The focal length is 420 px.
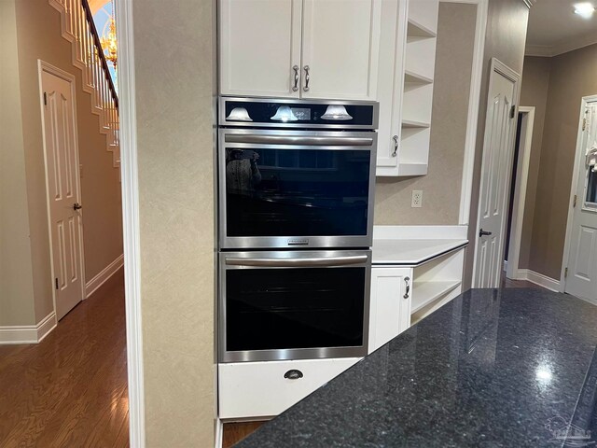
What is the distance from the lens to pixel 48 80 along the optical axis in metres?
3.30

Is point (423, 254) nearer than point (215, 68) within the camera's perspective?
No

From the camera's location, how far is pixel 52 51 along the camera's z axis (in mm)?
3361

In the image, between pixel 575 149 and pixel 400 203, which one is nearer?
pixel 400 203

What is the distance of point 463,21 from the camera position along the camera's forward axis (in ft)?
9.26

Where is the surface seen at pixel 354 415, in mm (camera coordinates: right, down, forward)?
(97, 336, 733)

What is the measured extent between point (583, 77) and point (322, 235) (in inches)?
155

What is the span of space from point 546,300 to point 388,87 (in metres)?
1.41

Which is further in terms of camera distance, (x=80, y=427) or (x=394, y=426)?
(x=80, y=427)

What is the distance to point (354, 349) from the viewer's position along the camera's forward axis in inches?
85.8

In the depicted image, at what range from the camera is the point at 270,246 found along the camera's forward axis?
2002 mm

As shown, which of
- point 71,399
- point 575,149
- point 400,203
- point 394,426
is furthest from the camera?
point 575,149

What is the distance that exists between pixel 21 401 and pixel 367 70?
265 cm

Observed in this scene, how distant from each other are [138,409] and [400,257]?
149 centimetres

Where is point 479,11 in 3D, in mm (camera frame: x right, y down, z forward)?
(1216, -1423, 2807)

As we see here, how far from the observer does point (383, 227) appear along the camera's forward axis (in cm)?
291

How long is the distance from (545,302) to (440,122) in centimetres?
185

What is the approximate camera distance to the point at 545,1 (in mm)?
3408

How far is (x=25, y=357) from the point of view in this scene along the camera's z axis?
2922 millimetres

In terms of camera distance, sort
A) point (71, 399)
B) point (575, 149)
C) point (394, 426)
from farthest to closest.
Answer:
point (575, 149)
point (71, 399)
point (394, 426)

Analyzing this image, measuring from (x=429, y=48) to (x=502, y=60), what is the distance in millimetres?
967

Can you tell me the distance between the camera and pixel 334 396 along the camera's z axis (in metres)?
0.79

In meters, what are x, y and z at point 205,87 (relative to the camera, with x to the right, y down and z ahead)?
(-0.37, -0.54, 1.65)
